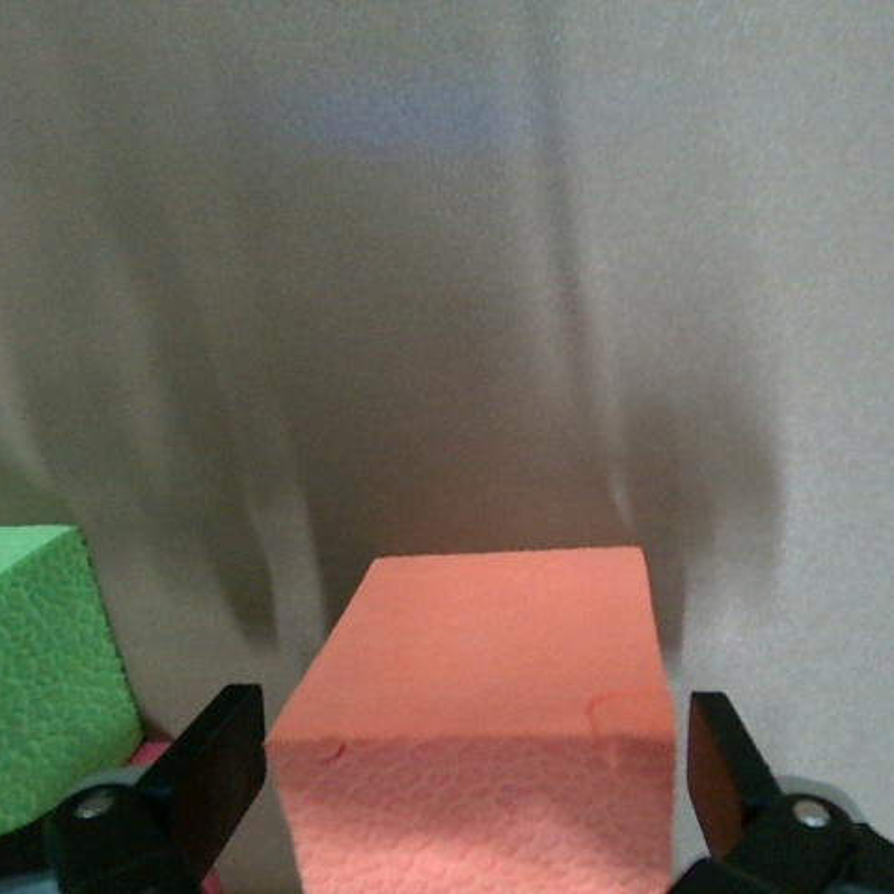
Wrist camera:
**Do we move right or left to line up with the green block located at column 6, row 671?
A) left
B) right**
A

**Looking through the wrist camera, do I go up or down to face the green block located at column 6, row 671 head-on?
A) down
B) up**
B

